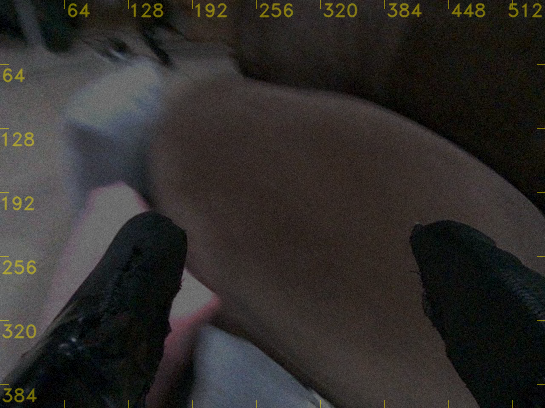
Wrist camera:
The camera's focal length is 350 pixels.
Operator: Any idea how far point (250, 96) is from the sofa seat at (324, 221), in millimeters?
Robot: Best guess: 289 millimetres.
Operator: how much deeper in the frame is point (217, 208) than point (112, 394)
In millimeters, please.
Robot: The gap is 327 millimetres.
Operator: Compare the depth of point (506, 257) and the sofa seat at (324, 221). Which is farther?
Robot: Farther: the sofa seat at (324, 221)
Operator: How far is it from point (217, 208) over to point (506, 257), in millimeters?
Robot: It comes to 334 millimetres.
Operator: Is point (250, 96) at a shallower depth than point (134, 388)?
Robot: no
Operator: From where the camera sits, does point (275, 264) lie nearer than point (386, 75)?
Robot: yes
